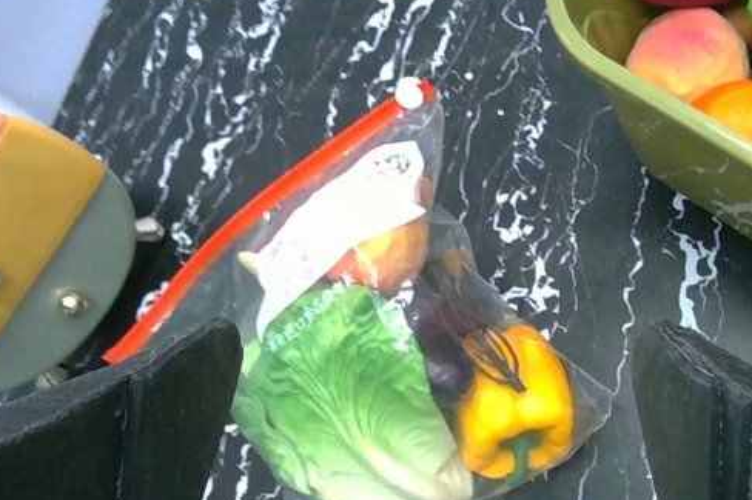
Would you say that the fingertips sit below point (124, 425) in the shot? no
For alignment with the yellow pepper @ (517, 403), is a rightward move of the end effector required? yes
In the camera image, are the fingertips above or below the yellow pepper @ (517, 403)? above
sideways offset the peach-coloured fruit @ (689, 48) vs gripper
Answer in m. right by 0.137 metres
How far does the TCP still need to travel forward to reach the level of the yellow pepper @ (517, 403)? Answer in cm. 8.7 centimetres
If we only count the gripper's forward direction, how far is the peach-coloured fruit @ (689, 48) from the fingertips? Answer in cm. 24.8 centimetres
